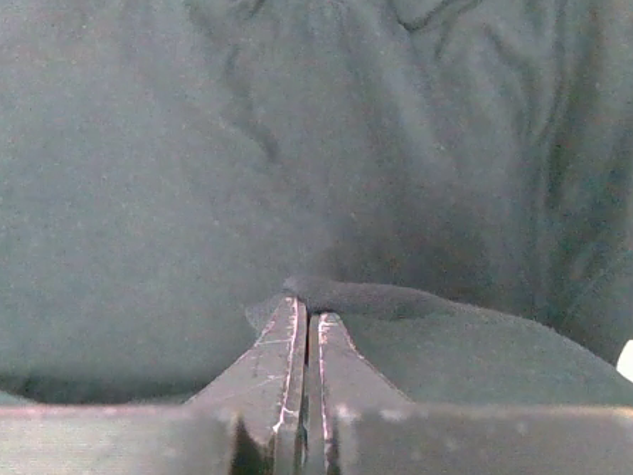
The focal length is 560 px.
Which is further into the scene, pixel 46,418 or pixel 239,316?
pixel 239,316
Does pixel 251,258 lie beyond 700 millimeters of the camera?
no
Let me check the distance from pixel 239,316 to pixel 46,418. [millimeters] No need to be exact.
279 millimeters
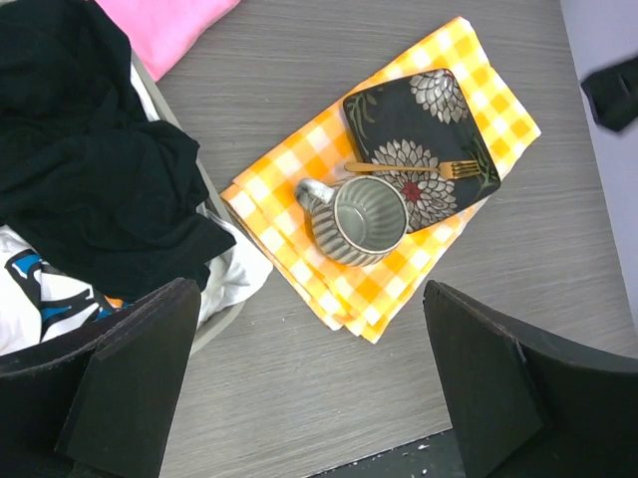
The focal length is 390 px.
Which is further into the scene, pixel 236,96 or pixel 164,182?
pixel 236,96
Does pixel 305,113 lie beyond 300 millimeters of the camera?
yes
Let me check the distance from pixel 594,444 to pixel 202,111. [millimeters] No need to be exact.
458 millimeters
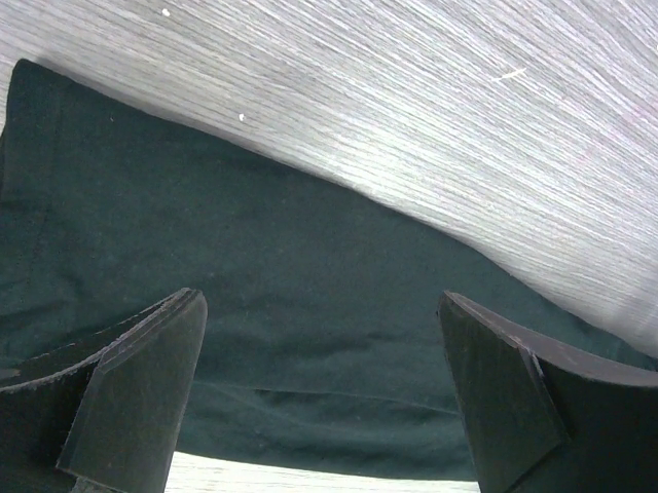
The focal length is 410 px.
Does pixel 247,146 lie beyond 130 millimeters of the camera?
yes
Let me check the distance from pixel 514,117 to pixel 439,117. [millimeters] No need to be exact.
53 millimeters
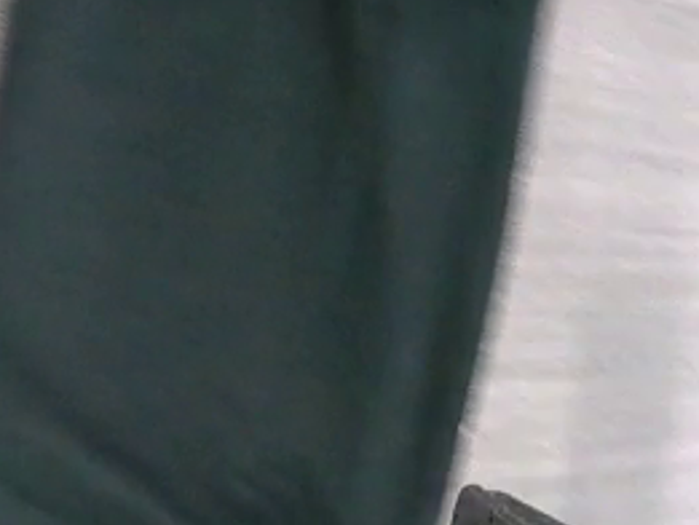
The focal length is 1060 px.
Does pixel 338,376 lie beyond 580 millimeters of the camera?
no
Let me check the distance from pixel 84,9 to pixel 585,389. [millimeters] No need to be exact.
273 millimeters
